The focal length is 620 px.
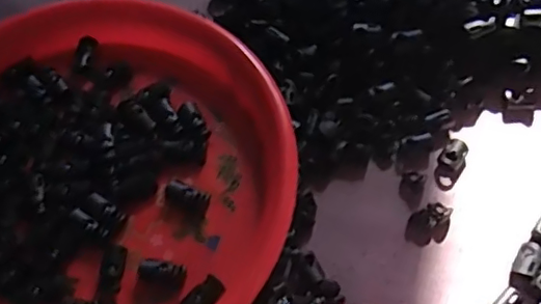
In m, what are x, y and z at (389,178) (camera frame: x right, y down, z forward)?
(0.076, 0.017, 0.395)

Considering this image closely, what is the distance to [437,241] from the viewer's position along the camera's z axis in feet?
1.24

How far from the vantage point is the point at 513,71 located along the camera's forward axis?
40.8 cm

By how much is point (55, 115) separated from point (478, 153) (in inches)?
10.90

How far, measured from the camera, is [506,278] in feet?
1.19

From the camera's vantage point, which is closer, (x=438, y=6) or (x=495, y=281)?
(x=495, y=281)

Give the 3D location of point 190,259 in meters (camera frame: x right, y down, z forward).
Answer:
(-0.048, 0.065, 0.374)

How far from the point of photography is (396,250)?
37.7 cm

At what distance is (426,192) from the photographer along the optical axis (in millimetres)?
389

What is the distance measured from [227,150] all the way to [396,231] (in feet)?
0.39

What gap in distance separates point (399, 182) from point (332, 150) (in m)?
0.05

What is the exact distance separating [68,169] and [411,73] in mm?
231

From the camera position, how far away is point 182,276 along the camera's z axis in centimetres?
36.6

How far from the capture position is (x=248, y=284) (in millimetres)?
347

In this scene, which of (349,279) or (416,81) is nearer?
(349,279)

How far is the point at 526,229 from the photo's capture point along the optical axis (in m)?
0.37

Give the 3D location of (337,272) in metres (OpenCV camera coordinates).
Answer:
(0.040, 0.071, 0.370)

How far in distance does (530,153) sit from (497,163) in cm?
2.2

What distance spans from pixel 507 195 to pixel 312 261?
0.13 m

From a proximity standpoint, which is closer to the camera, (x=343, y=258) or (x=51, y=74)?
(x=343, y=258)

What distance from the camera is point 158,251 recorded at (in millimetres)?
375
